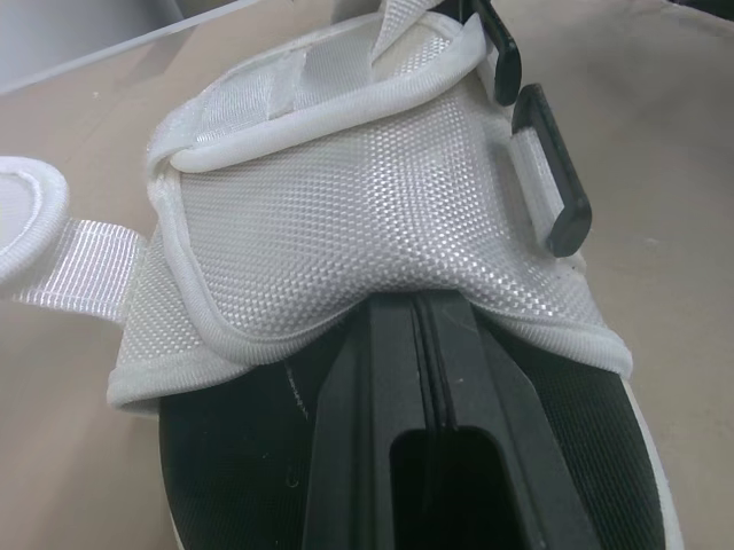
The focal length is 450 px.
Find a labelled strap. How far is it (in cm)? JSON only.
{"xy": [85, 275], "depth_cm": 12.4}
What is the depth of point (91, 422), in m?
0.132
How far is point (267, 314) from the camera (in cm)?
8.5
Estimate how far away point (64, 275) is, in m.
0.121
